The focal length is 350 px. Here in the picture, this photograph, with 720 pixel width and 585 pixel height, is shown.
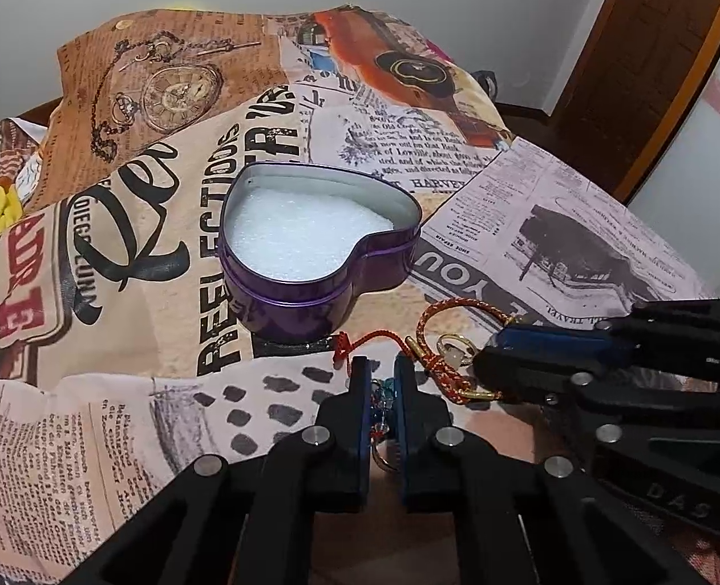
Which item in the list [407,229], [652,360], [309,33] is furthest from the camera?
[309,33]

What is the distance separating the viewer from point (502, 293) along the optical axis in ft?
0.59

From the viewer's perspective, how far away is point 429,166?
0.846 ft

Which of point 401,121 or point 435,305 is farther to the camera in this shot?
point 401,121

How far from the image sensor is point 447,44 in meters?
1.32

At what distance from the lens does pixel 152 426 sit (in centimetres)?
10.6

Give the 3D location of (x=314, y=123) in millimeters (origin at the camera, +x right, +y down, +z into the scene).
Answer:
(-39, -135, 258)

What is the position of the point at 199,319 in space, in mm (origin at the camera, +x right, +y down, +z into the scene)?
(-78, 13, 158)

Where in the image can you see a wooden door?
[663, 25]

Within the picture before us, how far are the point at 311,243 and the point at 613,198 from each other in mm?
300

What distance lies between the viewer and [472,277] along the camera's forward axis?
0.19 m

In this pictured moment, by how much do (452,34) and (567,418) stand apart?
1.75 meters

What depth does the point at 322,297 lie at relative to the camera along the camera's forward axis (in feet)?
0.43

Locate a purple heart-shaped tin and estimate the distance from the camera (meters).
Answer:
(321, 248), 0.150 meters

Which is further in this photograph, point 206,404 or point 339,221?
point 339,221

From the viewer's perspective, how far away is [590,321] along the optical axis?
0.16 meters

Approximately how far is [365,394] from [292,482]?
0.04 meters

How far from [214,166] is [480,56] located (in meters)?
1.79

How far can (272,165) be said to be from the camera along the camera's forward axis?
0.18m

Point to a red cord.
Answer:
(378,335)
